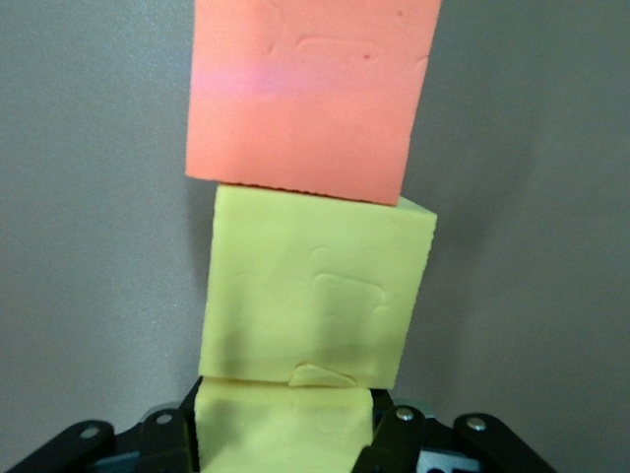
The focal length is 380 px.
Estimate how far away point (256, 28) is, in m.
0.09
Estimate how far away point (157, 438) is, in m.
0.10
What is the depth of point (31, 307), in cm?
16.3
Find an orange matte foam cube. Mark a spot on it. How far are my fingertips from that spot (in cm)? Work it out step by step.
Where the fingertips would meet: pixel (291, 376), depth ≈ 16.4 cm
Orange matte foam cube: pixel (305, 86), depth ≈ 9.7 cm
Forward = object depth − fingertip depth = 9.7 − 16.4 = -6.7 cm
Right of the fingertips ≈ 0.8 cm
Down from the fingertips ≈ -9.8 cm
Straight-line distance = √(forward² + right² + down²) = √((-6.7)² + 0.8² + (-9.8)²) = 11.9 cm
